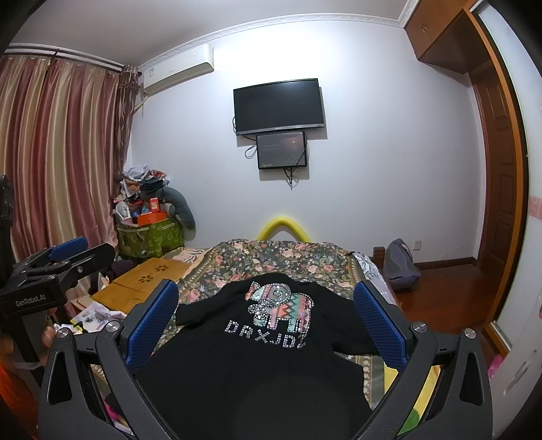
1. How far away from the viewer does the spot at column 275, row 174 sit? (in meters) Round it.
Its depth is about 1.71 m.
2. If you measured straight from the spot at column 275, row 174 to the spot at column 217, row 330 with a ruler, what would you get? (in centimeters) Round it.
The distance is about 147 cm.
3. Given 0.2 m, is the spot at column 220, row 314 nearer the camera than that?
No.
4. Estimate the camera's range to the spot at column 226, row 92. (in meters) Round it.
It's roughly 1.61 m from the lens.
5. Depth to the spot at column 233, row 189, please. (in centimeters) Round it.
I'd estimate 182 cm.
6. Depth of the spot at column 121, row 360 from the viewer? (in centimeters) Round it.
The depth is 5 cm.
